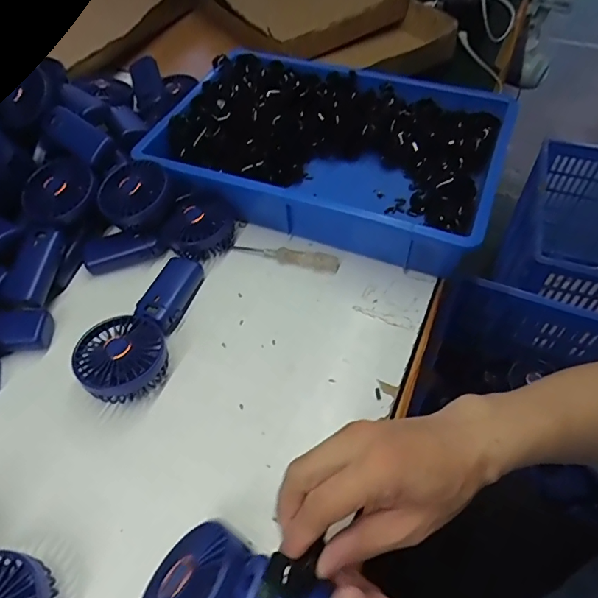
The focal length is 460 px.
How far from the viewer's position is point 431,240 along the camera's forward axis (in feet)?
1.593

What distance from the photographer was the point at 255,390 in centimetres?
46.9

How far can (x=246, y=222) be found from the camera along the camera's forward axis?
60.5 cm

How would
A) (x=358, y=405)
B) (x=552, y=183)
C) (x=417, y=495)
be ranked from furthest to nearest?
(x=552, y=183)
(x=358, y=405)
(x=417, y=495)

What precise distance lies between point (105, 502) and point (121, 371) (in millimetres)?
115

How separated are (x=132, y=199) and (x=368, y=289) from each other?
0.292 meters

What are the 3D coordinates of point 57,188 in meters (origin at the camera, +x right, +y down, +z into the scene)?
(-0.285, -0.130, 0.545)

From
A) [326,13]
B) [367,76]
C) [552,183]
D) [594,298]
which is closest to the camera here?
[367,76]

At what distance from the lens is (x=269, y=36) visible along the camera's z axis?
79.3cm

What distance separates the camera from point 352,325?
51.2 cm

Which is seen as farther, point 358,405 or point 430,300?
point 430,300

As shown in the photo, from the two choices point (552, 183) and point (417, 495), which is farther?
point (552, 183)

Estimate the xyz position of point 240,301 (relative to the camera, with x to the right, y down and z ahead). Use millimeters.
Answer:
(-68, 3, 538)

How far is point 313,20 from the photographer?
3.321ft

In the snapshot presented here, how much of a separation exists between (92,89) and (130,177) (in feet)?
0.807

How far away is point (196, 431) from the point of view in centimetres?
44.4

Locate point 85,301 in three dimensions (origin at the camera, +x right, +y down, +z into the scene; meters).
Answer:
(-0.246, 0.003, 0.532)

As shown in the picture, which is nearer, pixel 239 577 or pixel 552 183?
pixel 239 577

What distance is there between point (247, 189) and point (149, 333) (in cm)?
20.1

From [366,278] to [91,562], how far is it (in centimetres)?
38.5

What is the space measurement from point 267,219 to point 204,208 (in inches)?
3.57

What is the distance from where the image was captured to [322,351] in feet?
1.625

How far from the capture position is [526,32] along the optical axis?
0.997 meters
